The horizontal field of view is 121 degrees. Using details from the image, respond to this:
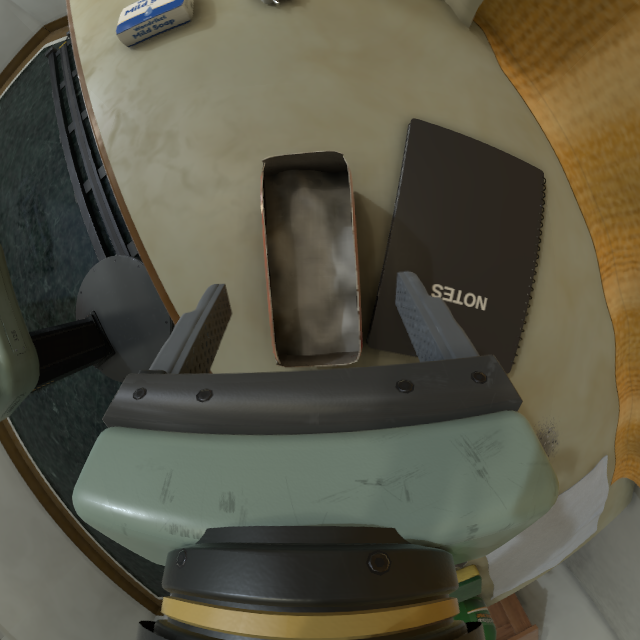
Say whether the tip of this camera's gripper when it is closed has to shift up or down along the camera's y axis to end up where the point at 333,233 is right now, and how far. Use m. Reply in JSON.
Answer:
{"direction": "up", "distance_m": 0.047}

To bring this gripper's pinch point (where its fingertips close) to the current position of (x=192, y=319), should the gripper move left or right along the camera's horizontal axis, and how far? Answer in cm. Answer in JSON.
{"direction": "left", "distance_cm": 5.2}

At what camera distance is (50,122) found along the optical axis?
0.907 m

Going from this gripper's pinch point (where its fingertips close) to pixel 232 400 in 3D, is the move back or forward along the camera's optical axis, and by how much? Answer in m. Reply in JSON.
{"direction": "back", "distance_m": 0.093}

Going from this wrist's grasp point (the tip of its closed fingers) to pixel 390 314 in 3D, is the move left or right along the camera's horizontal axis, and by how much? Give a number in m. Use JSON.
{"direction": "right", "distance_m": 0.063}

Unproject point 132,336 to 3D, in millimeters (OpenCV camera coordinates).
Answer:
(-585, 51, 819)

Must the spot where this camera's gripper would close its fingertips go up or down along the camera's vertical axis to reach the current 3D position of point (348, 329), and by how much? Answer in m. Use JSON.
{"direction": "down", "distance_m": 0.022}

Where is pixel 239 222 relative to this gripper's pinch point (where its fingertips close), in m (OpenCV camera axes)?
(-0.065, -0.070, 0.084)

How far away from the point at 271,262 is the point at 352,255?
5.8 cm

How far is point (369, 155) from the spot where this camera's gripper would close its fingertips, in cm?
15.6

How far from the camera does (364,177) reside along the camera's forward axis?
24.0 cm

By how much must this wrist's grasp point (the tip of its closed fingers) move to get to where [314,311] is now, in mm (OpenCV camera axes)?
(0, 9, 57)

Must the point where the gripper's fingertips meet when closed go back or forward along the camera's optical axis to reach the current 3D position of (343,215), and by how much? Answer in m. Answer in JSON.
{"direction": "forward", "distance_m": 0.052}

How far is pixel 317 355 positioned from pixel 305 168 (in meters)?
0.138

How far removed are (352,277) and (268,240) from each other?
2.55 inches

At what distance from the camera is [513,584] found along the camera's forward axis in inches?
12.85

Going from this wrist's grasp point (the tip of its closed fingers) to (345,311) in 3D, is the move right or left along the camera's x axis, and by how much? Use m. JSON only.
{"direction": "right", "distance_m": 0.023}

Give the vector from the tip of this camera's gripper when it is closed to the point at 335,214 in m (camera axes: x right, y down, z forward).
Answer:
(0.016, -0.062, 0.049)

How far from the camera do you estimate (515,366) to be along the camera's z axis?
263 millimetres

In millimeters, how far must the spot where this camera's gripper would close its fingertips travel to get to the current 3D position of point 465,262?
154
